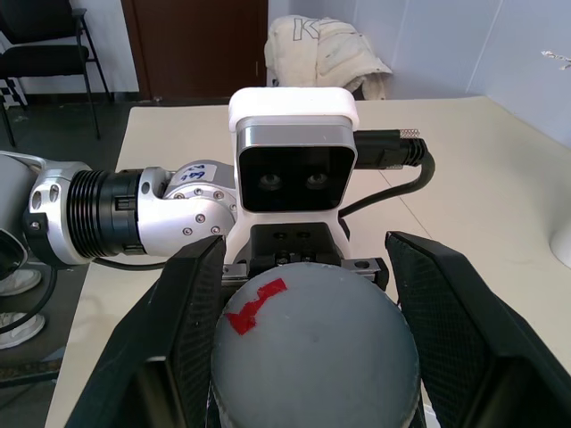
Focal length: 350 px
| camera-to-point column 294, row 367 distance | 7.5 cm |
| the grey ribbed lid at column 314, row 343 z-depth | 7.9 cm |
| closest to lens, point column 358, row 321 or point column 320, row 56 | point column 358, row 321 |
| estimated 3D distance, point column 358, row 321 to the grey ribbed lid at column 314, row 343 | 1.2 cm |
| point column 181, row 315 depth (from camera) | 6.5 cm |
